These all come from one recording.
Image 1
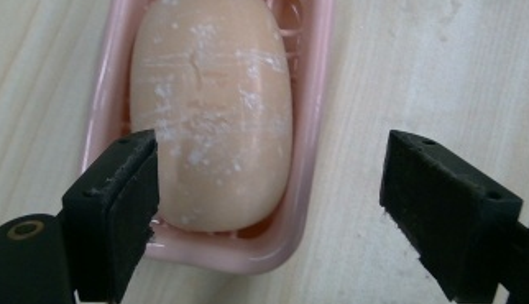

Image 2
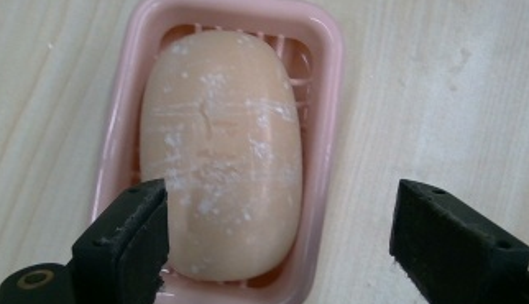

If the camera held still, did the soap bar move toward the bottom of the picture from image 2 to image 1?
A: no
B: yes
A

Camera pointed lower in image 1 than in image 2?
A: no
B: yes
B

